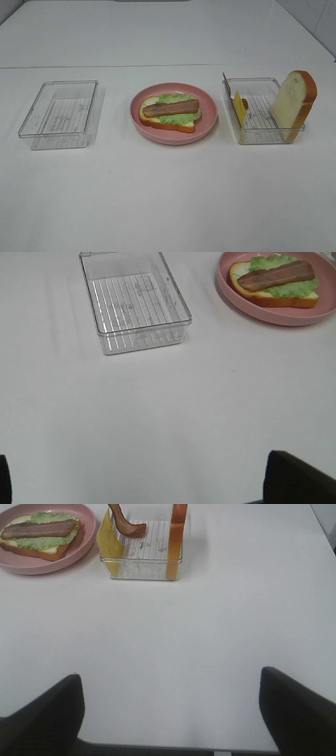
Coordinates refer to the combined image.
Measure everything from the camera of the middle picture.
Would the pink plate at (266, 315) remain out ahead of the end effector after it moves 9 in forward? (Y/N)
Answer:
Y.
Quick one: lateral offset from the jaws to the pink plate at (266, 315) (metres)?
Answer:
Right: 0.205 m.
